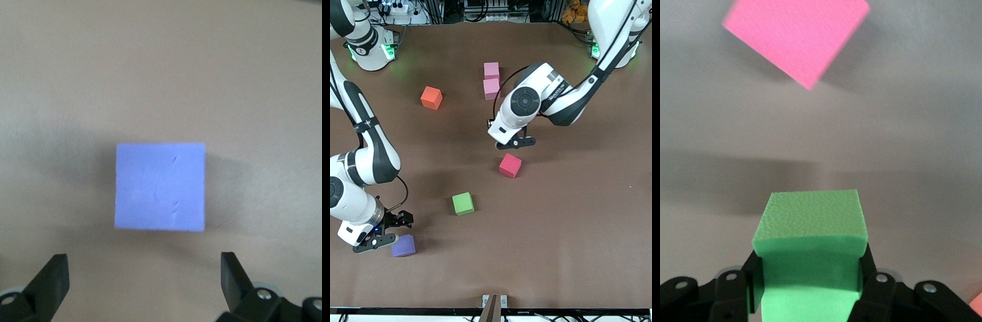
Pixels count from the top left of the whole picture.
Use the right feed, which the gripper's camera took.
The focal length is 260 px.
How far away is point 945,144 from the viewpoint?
24.8 centimetres

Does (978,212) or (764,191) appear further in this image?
(978,212)

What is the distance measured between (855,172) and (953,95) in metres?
0.113

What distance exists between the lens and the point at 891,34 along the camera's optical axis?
0.671 feet

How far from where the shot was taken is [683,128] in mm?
233

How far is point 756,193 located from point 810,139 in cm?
8.0

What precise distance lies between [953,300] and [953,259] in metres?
0.258

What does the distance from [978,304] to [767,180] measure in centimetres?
33.4

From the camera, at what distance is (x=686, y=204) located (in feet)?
0.874

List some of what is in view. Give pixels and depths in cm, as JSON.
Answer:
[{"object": "green block", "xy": [811, 221], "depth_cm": 14.2}]

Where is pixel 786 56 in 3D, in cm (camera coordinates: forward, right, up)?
(15.2, -2.0, 6.1)

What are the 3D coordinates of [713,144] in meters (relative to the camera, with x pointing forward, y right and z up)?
(0.240, -0.098, 0.014)

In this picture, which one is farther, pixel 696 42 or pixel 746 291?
pixel 696 42

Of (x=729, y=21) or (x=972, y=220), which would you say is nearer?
(x=729, y=21)

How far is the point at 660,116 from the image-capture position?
227mm

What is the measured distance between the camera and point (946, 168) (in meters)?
0.259

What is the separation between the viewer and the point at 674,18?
0.645 feet

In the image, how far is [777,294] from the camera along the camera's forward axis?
0.140 metres
